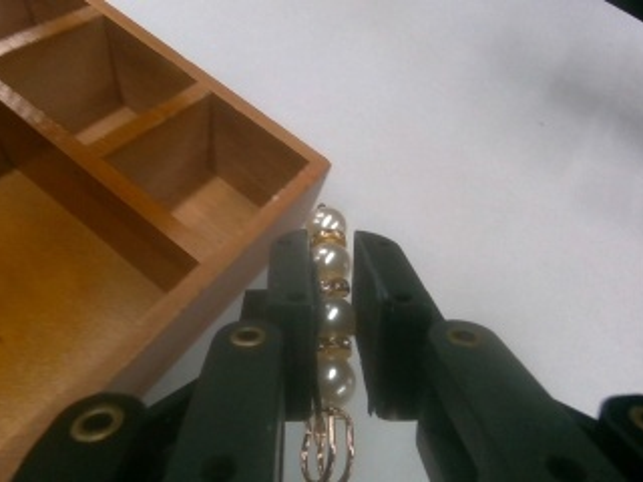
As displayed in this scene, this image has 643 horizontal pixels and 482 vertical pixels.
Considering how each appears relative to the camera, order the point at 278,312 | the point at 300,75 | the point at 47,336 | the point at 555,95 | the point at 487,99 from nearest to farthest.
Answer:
the point at 278,312
the point at 47,336
the point at 300,75
the point at 487,99
the point at 555,95

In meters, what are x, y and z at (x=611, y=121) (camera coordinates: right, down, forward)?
(0.226, -0.094, 0.357)

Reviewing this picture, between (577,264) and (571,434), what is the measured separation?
0.243 meters

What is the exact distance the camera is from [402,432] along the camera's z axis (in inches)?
7.18

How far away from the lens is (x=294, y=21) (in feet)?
1.011

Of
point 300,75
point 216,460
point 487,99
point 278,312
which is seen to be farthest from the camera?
point 487,99

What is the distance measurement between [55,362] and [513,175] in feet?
0.896

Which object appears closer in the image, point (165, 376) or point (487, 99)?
point (165, 376)

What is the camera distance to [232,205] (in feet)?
0.693

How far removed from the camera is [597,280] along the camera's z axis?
0.857 feet

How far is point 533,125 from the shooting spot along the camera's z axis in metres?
0.324

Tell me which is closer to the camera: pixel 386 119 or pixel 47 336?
pixel 47 336

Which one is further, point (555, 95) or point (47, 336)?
point (555, 95)

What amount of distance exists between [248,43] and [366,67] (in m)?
0.083

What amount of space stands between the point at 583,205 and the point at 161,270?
266mm

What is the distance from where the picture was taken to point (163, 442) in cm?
6.1

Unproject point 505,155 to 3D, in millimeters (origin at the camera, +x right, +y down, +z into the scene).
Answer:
(121, -56, 297)

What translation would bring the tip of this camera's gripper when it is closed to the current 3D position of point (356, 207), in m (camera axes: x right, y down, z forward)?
(0.017, -0.025, 0.122)

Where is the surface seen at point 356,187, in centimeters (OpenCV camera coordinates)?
(1.9, -2.9, 24.4)

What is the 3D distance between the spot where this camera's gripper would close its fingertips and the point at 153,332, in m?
0.053

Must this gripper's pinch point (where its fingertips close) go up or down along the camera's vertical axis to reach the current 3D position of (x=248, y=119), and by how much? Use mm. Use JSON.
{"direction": "up", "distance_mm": 58}

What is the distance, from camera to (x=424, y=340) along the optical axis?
0.243 feet

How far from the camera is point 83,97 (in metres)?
0.202

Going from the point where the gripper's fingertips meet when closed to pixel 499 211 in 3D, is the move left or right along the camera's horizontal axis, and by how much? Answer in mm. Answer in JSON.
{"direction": "right", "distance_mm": 104}

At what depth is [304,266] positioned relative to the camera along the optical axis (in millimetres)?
87

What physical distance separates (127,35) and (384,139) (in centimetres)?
15.3

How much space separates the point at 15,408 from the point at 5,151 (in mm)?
110
